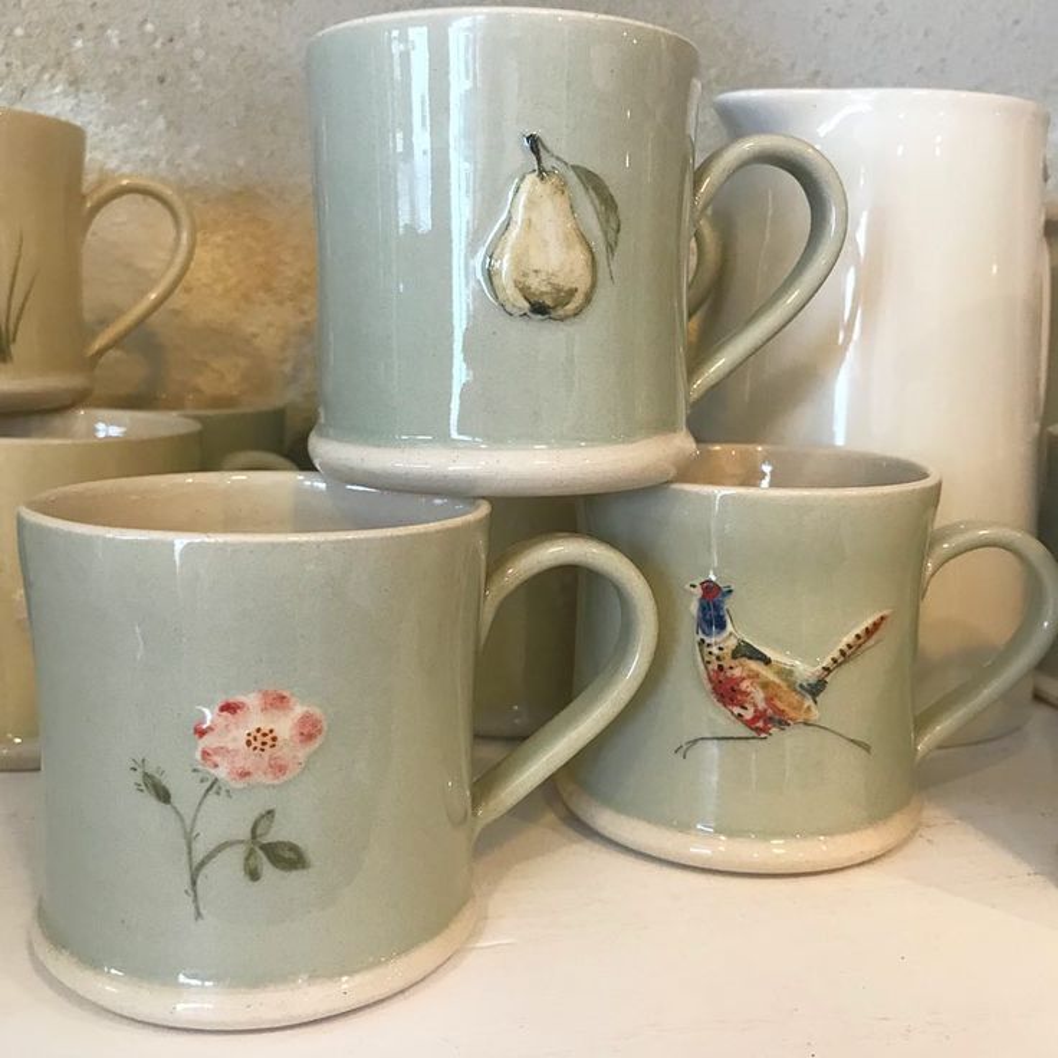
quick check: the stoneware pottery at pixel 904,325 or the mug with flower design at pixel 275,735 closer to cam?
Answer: Of the two, the stoneware pottery at pixel 904,325 and the mug with flower design at pixel 275,735, the one nearest the camera is the mug with flower design.
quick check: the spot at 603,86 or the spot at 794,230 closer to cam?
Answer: Of the two, the spot at 603,86 and the spot at 794,230, the one nearest the camera is the spot at 603,86.
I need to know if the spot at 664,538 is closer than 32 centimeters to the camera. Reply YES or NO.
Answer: NO
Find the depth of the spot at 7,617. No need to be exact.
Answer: In this image, the depth of the spot at 7,617 is roughly 46 centimeters.
